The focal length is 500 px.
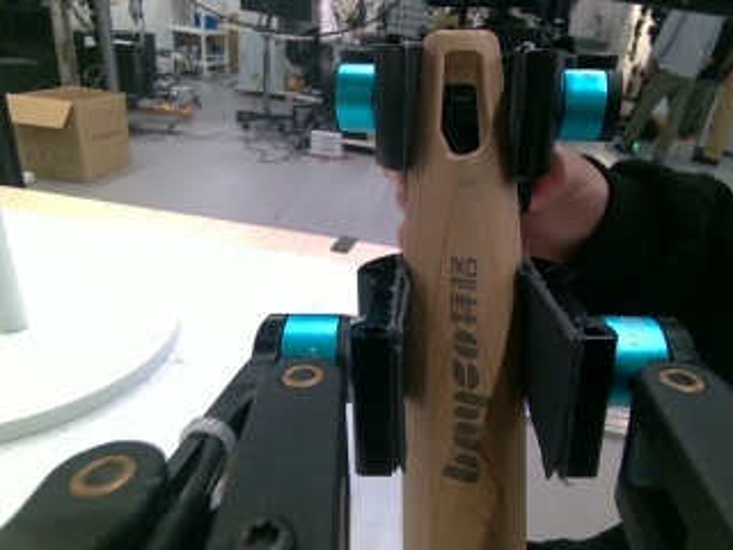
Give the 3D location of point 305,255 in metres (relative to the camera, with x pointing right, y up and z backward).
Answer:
(-0.066, 0.022, -0.563)

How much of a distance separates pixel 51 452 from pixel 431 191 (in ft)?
0.955

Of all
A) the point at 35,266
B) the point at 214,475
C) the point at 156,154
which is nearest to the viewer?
the point at 214,475

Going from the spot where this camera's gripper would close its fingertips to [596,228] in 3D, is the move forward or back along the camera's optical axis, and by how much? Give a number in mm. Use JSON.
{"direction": "forward", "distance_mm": 114}

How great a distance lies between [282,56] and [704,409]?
406.9cm

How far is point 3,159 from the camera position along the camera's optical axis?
4.208ft

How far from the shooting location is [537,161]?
91 mm

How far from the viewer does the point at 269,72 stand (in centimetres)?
370.8

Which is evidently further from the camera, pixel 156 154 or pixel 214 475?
pixel 156 154

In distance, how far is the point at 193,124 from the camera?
365.3 cm

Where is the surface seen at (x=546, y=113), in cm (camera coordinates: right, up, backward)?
(3.4, 3.0, -9.1)

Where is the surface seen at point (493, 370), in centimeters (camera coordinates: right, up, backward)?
(2.2, -1.6, -8.4)

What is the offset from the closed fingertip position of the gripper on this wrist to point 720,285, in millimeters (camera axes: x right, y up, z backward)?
(163, 2, -128)

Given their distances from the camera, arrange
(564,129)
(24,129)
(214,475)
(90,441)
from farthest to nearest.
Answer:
(24,129)
(90,441)
(564,129)
(214,475)

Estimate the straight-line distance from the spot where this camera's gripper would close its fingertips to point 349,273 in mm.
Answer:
398

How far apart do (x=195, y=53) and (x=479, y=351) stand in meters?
5.001

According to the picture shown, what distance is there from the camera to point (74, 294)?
1.338 ft

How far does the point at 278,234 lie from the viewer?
0.603 meters

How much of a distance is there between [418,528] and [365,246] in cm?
53.1

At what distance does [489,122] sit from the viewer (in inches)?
3.54

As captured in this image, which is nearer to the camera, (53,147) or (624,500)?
(624,500)

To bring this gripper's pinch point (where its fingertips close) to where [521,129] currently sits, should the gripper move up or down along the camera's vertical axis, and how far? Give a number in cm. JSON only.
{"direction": "up", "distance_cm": 3.4}

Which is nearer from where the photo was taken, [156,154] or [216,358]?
[216,358]

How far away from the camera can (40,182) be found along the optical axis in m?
2.424

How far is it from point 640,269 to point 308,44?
12.678 ft

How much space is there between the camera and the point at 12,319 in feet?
1.168

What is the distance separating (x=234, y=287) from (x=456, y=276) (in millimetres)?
400
